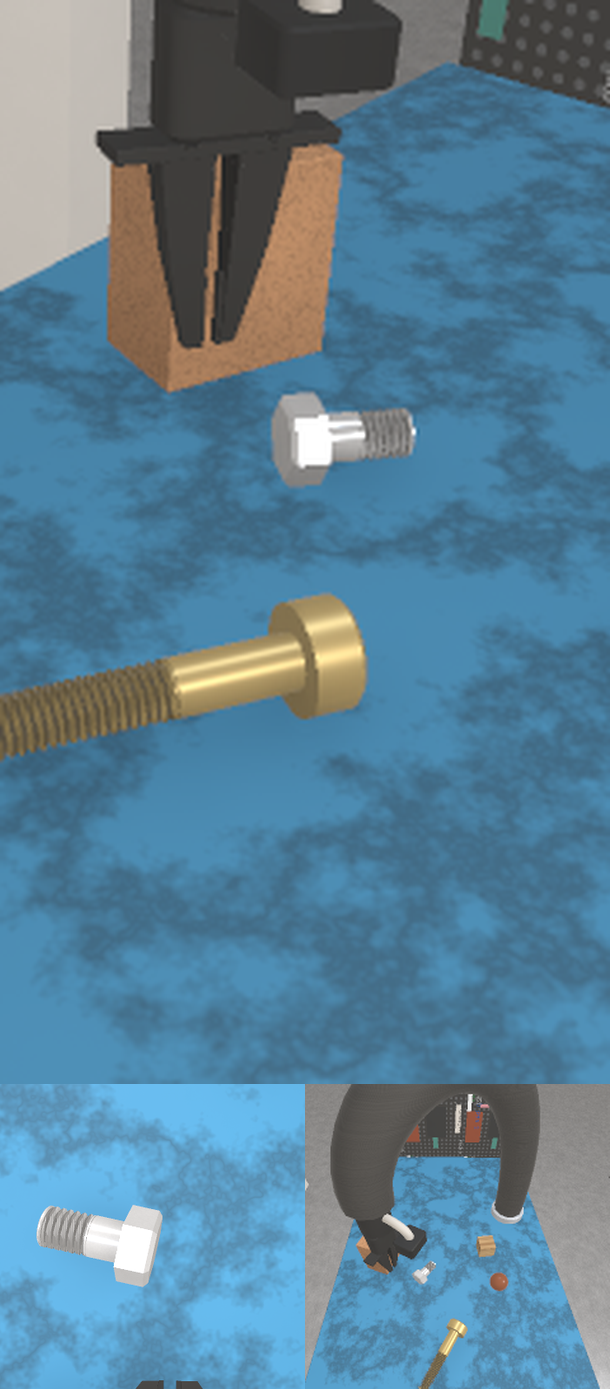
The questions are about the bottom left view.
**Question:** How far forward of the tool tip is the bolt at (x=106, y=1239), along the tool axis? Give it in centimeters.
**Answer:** 0.6 cm in the pointing direction.

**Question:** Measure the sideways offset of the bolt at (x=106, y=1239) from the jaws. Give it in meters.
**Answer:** About 0.027 m left, I think.

